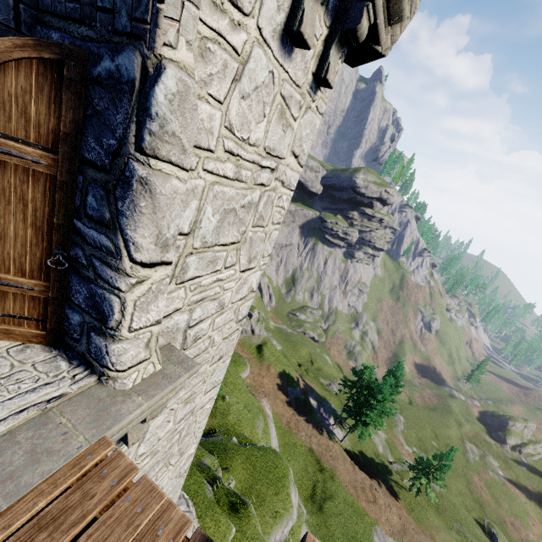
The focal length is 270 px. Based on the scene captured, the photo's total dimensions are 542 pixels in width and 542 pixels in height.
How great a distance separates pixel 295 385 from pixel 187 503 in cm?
3483

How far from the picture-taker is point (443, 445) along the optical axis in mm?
57062

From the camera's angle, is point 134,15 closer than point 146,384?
Yes

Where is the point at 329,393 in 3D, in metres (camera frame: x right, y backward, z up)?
(11.33, -52.19, -23.57)

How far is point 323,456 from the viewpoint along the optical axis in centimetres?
3534

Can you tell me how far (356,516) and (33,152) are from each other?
41.2 meters

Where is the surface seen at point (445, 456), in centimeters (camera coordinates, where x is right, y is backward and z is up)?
(2252, -3506, -2405)

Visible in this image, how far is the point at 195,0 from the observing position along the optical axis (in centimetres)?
170

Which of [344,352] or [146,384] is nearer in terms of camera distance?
[146,384]

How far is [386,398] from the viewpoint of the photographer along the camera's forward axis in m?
35.9

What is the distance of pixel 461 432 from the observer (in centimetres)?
6356

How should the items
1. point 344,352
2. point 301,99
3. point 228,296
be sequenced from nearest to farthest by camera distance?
point 301,99 < point 228,296 < point 344,352

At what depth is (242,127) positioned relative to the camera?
277 centimetres

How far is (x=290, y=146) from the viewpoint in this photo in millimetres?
3842

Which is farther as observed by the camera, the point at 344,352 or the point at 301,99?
the point at 344,352

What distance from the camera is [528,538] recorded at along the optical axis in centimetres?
4453

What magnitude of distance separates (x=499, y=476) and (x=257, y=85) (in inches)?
3236

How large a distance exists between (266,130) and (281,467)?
2213 centimetres

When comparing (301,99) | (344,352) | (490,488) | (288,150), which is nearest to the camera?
(301,99)

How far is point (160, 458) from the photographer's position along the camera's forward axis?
515 cm

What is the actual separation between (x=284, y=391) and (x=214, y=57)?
43.7m

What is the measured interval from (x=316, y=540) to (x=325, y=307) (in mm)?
79697

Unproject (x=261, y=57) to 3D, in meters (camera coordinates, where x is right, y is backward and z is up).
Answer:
(-0.09, -2.54, 2.00)
